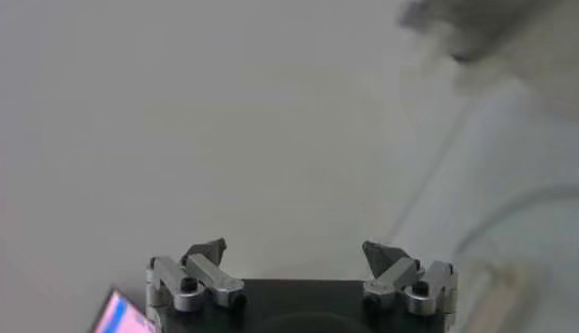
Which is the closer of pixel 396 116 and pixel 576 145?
pixel 576 145

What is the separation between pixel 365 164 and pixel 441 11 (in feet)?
1.303

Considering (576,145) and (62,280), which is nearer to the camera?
(576,145)

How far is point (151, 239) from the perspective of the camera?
0.727m

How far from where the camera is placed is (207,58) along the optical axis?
2.180 feet

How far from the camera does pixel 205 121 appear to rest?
683mm

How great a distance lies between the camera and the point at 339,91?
0.659 m

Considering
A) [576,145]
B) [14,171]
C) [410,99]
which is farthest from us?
[14,171]

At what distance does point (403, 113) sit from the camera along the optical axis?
2.161 feet

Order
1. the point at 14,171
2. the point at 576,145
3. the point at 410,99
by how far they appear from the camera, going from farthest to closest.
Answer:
the point at 14,171
the point at 410,99
the point at 576,145

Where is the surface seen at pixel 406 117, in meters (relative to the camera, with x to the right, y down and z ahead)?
(0.218, -0.091, 0.659)

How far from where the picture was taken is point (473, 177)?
526 millimetres

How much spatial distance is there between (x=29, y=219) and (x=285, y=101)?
1.993 feet

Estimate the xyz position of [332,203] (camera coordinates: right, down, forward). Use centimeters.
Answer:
(8.4, 7.2, 69.1)

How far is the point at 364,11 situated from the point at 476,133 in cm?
29.0

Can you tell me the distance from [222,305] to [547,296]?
0.320m

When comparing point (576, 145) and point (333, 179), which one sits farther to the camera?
point (333, 179)

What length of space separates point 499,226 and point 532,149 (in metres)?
0.104

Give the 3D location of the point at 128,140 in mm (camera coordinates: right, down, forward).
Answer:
(-325, -53, 699)

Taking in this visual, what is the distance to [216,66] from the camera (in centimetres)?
66.6

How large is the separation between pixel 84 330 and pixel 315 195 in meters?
0.600

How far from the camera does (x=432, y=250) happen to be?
0.540 meters

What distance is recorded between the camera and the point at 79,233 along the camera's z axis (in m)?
0.737
